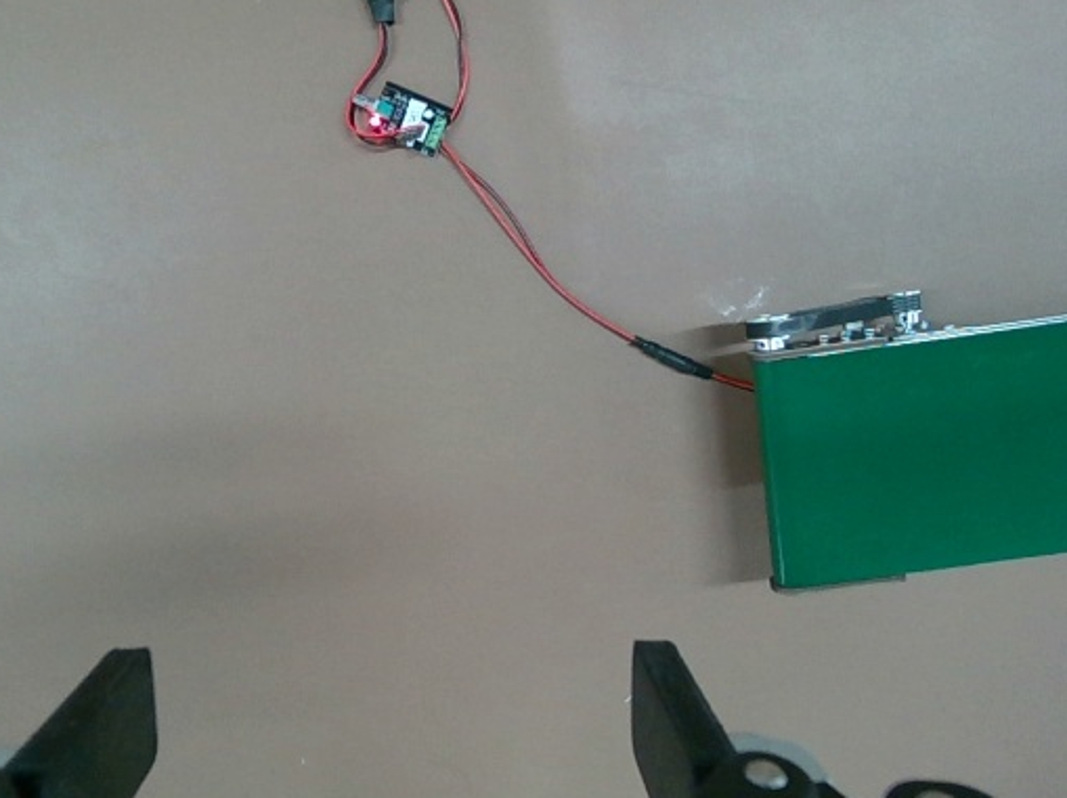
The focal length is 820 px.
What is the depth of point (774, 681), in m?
0.597
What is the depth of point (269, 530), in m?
0.592
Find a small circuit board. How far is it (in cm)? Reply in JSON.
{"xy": [416, 118], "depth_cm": 54.2}
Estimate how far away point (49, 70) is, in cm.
55.4
